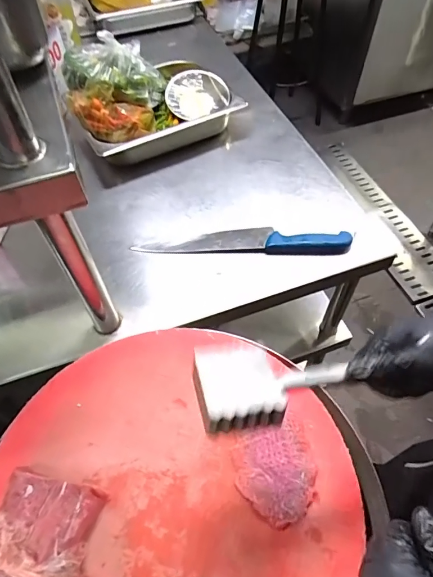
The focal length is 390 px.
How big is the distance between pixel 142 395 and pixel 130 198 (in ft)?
1.341

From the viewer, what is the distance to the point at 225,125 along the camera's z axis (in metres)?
0.832

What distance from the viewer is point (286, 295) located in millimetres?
624

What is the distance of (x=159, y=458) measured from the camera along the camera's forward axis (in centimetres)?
43.1

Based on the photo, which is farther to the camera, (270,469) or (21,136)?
(270,469)

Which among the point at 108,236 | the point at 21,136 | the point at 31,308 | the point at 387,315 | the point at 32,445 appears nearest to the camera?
the point at 21,136

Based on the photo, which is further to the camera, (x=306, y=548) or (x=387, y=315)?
(x=387, y=315)

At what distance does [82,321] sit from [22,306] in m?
0.103

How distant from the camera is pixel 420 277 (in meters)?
1.633

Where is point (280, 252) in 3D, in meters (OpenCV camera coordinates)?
(0.107, -0.061, 0.664)

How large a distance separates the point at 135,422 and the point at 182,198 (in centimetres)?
44.1

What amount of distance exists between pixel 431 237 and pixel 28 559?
185.9cm

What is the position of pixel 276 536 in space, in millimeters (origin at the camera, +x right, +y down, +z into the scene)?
(59, 245, 389)

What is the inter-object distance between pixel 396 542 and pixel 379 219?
1.690 metres

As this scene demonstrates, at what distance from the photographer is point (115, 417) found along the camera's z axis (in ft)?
1.490

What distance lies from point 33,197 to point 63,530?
11.96 inches

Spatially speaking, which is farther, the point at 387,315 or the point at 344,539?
the point at 387,315

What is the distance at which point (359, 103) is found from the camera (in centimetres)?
216.6

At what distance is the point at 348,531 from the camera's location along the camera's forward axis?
1.275 feet

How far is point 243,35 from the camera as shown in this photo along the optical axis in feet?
6.944

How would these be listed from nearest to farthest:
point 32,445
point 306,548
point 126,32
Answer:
point 306,548
point 32,445
point 126,32

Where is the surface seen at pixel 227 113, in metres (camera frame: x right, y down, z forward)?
(0.022, -0.354, 0.797)

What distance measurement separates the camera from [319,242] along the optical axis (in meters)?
0.655
